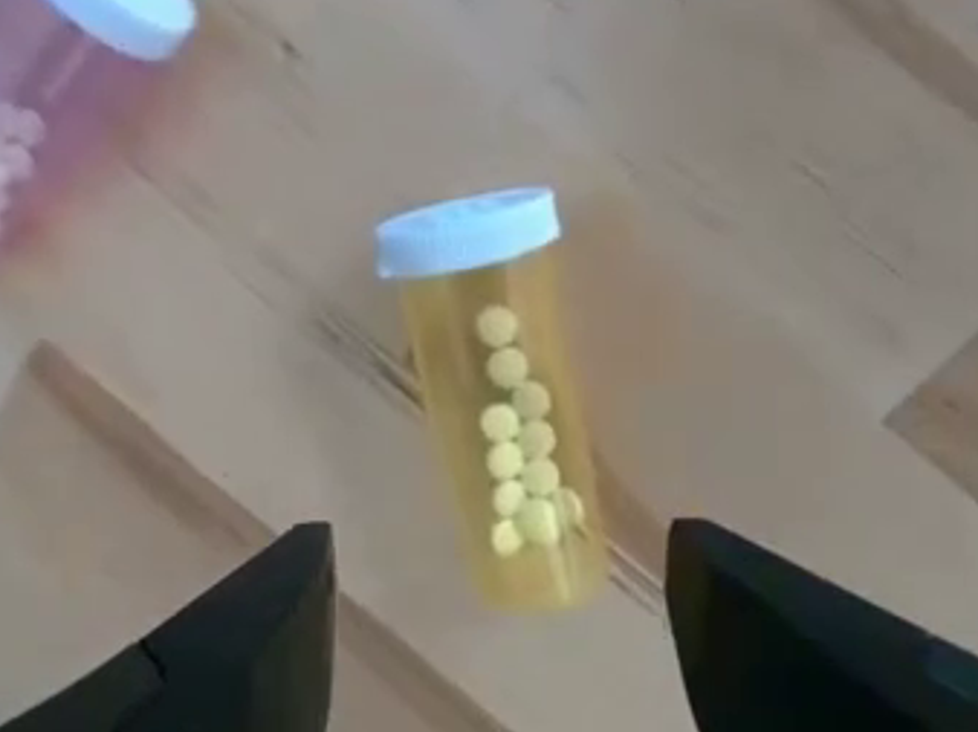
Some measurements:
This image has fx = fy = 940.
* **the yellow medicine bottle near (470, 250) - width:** 2.4 centimeters
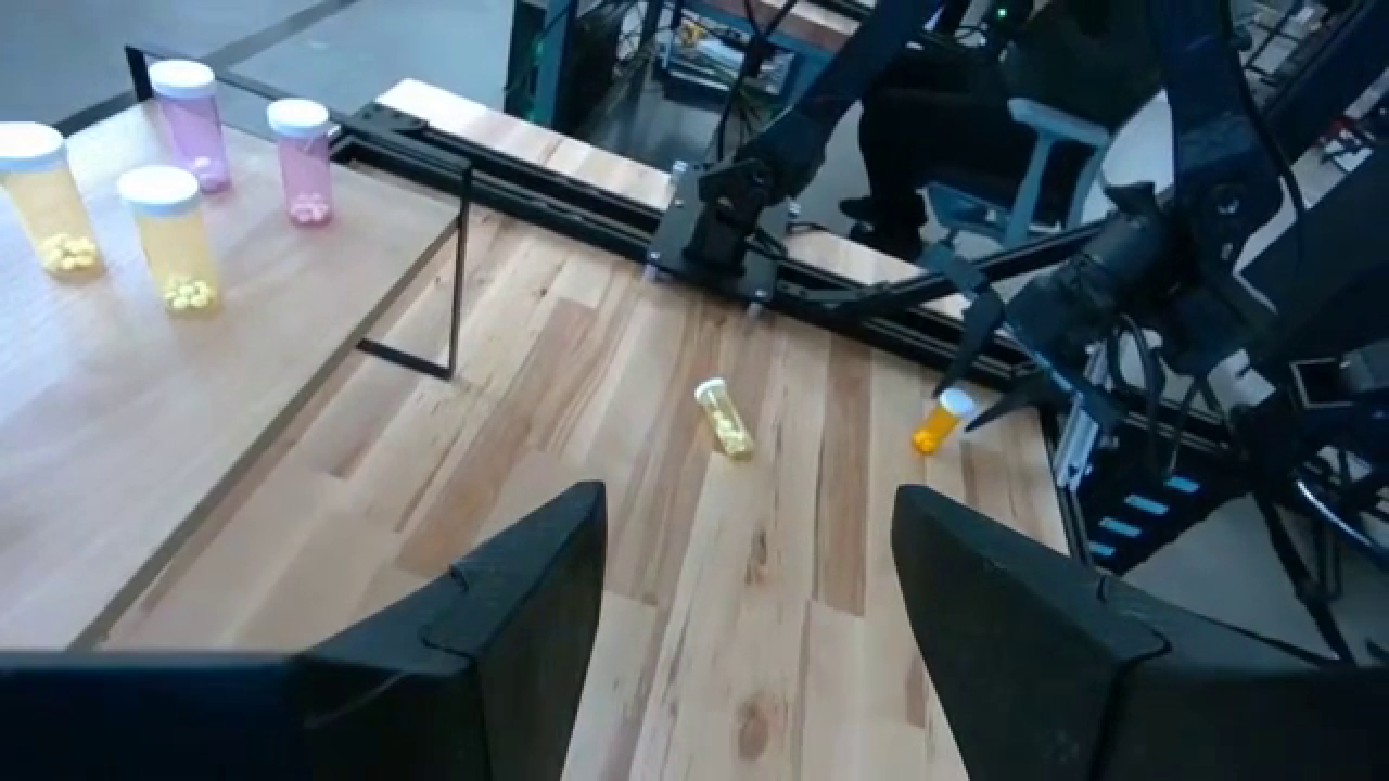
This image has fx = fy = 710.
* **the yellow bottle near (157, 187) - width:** 2.6 centimeters
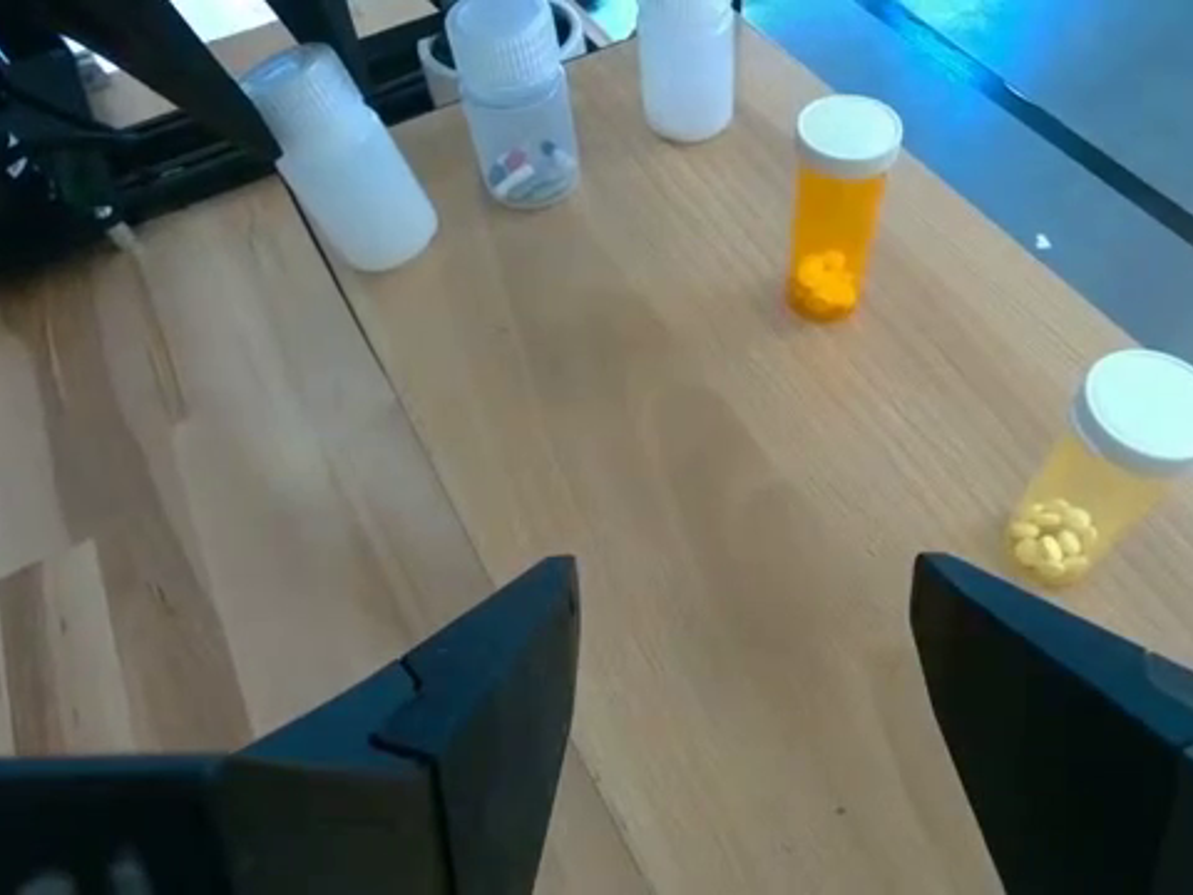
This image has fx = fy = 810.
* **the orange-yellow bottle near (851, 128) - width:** 2.2 centimeters
